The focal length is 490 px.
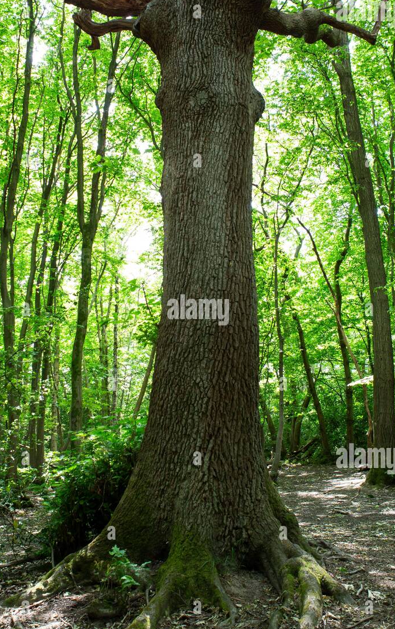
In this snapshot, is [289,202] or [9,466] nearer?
[9,466]

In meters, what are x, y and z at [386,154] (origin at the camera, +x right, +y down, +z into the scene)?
(5.86, -4.94, 15.39)

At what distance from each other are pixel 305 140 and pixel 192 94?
987 cm

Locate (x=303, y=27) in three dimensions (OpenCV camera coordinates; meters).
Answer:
(1.19, -3.24, 5.68)

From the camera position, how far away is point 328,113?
13207 millimetres

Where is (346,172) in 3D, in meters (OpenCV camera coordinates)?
(3.94, -3.73, 13.09)

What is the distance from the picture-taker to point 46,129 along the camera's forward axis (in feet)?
52.2

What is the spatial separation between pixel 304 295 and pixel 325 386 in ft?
18.1

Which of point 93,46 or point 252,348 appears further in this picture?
point 93,46

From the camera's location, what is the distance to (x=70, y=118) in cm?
1582

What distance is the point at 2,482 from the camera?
4509mm

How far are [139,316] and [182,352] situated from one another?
15.4ft

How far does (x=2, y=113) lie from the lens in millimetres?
13363

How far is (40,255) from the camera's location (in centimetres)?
1739

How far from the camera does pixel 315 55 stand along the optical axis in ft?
35.1

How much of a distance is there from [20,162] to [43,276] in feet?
16.3

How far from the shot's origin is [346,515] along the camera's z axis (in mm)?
7823

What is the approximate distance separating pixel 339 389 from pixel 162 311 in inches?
759

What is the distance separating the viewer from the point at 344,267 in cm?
1885

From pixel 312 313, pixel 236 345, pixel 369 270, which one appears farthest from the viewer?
pixel 312 313

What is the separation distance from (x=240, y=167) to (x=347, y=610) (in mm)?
3777

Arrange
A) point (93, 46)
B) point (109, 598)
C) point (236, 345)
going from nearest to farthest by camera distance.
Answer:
point (109, 598) → point (236, 345) → point (93, 46)

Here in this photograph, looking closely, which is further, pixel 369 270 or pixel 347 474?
pixel 347 474
